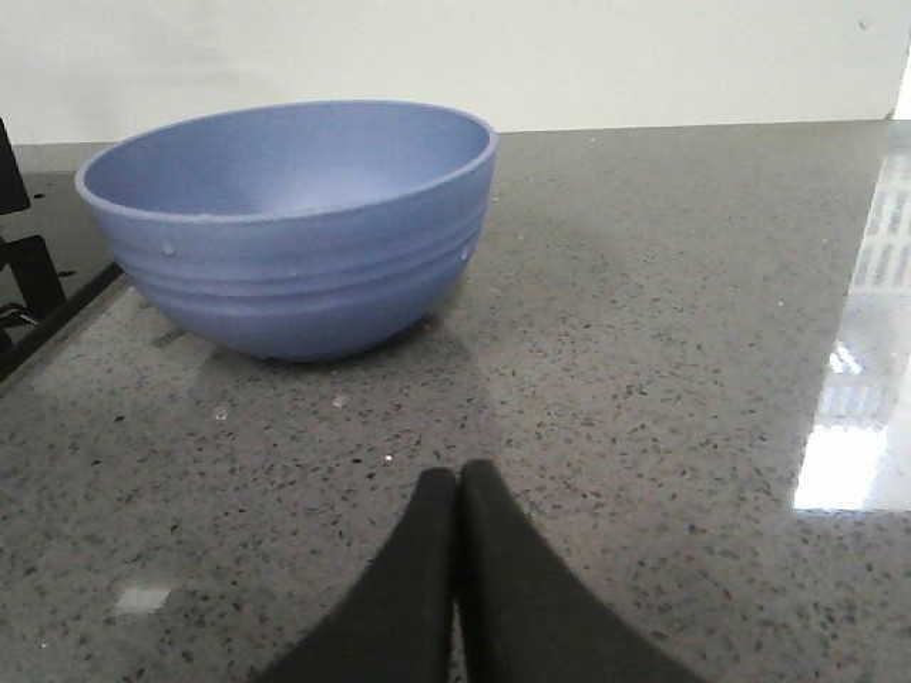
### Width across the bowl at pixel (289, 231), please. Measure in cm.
It measures about 12.2 centimeters.

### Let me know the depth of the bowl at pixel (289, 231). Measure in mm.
That's 195 millimeters.

